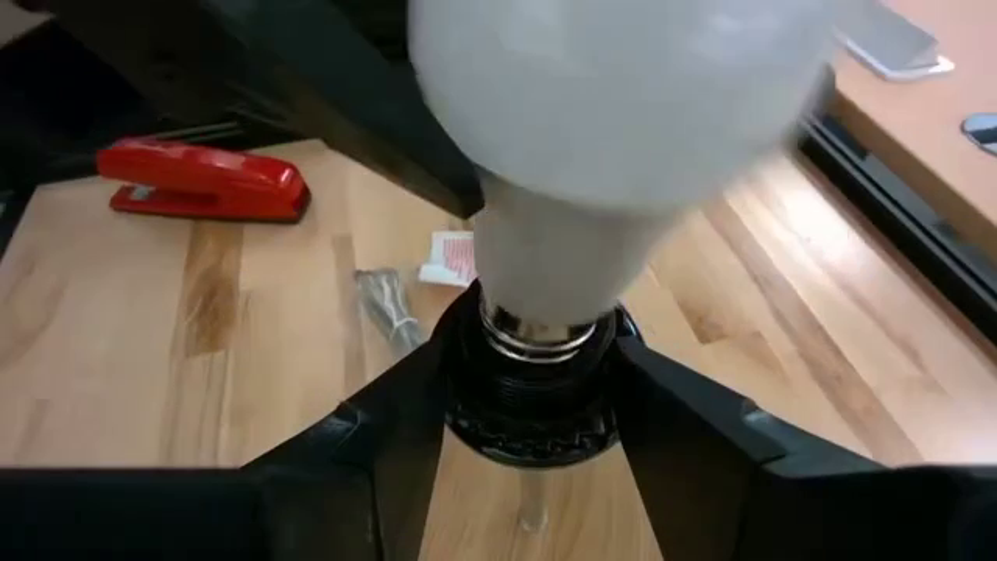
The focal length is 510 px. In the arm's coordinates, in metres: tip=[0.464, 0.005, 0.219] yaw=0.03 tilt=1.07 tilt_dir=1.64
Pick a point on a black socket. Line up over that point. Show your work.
Black socket: pixel (533, 396)
Spot straight below the gripper: (545, 360)
Gap right in the picture: about -0.003 m
Gap up in the picture: about -0.008 m
Picture right, in the arm's axes = (cos(yaw), sin(yaw)) = (cos(0.03), sin(0.03)) = (1.000, 0.030)
Picture up, in the arm's axes = (-sin(yaw), cos(yaw)) = (-0.030, 1.000)
Move = gap right * picture right + gap up * picture up = -0.003 * (1.000, 0.030) + (-0.008) * (-0.030, 1.000) = (-0.003, -0.008) m
New position = tip + move = (0.464, 0.005) + (-0.003, -0.008) = (0.461, -0.003) m
Distance to move = sqrt((-0.003)^2 + (-0.008)^2) = 0.009 m
Lined up before the move (within 0.02 m)? 0.009 < 0.02, so yes
